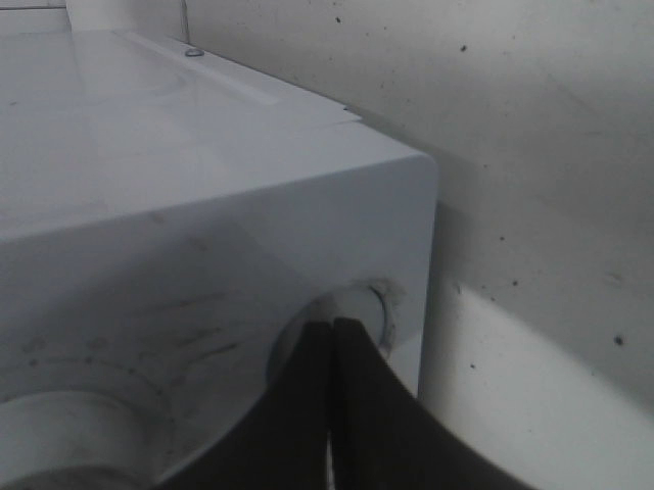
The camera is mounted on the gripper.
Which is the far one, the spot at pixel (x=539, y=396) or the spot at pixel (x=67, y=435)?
spot at pixel (x=539, y=396)

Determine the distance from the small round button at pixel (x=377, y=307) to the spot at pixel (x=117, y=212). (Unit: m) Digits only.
0.065

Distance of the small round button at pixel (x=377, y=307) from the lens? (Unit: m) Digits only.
0.124

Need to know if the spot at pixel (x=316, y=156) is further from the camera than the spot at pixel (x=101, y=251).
yes

